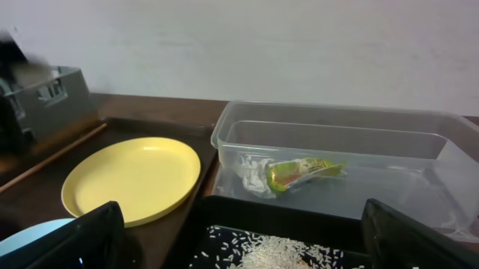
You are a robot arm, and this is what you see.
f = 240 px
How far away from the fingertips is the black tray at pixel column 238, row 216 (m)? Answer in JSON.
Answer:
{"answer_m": 0.192}
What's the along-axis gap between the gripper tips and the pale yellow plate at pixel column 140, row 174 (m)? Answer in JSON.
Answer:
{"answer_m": 0.235}
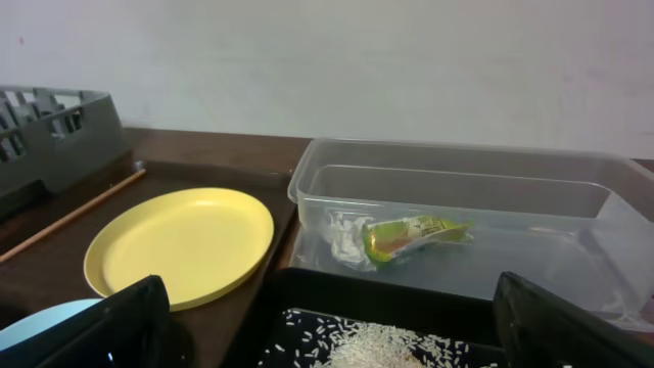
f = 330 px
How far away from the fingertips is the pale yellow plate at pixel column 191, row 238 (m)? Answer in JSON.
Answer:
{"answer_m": 0.310}
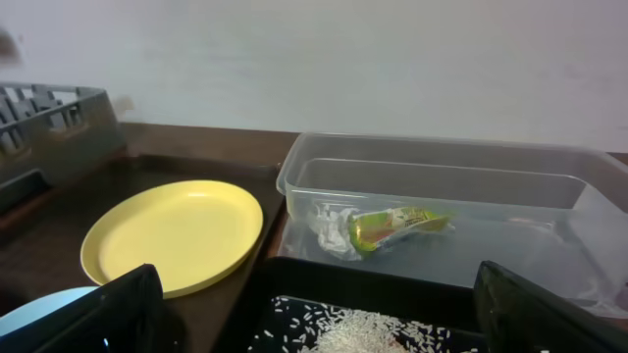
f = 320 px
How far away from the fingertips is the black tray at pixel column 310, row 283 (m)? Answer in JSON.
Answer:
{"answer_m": 0.192}
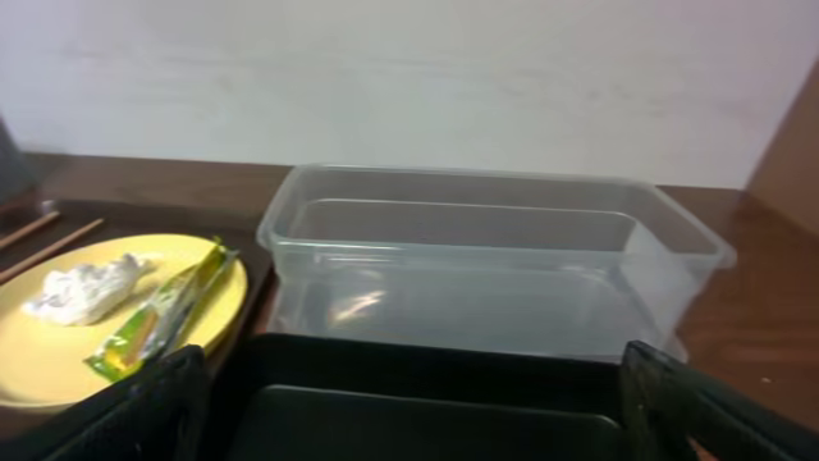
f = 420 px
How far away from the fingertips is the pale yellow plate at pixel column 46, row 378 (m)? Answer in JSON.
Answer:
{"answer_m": 0.300}
